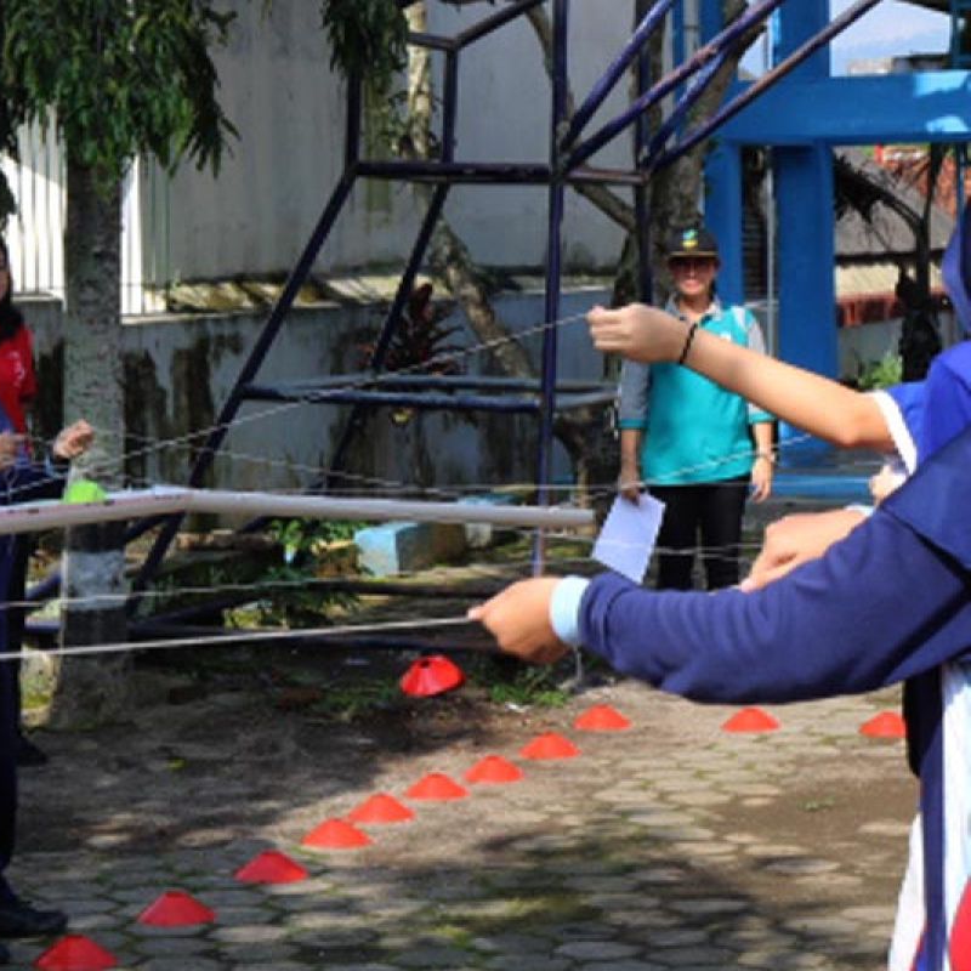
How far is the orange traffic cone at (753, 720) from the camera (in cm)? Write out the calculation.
Endpoints: (722, 726), (778, 726)
Real span ~ 20.0 cm
Span in the image = 778 - 722 = 56 px
Focal length ~ 2650 px
Depth = focal length * real span / span in the image = 2650 * 20.0 / 56 = 946.4 cm
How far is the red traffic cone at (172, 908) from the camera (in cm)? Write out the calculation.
Endpoints: (139, 916), (215, 916)
Real span ~ 19.9 cm
Span in the image = 215 - 139 = 76 px
Depth = focal length * real span / span in the image = 2650 * 19.9 / 76 = 693.9 cm
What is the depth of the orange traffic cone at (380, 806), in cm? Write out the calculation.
Endpoints: (348, 815), (413, 813)
Real span ~ 20.3 cm
Span in the image = sqrt((413 - 348)**2 + (815 - 813)**2) = 65 px
Depth = focal length * real span / span in the image = 2650 * 20.3 / 65 = 827.6 cm
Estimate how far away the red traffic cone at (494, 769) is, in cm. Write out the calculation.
Endpoints: (465, 774), (522, 775)
Real span ~ 19.0 cm
Span in the image = sqrt((522 - 465)**2 + (775 - 774)**2) = 57 px
Depth = focal length * real span / span in the image = 2650 * 19.0 / 57 = 883.3 cm
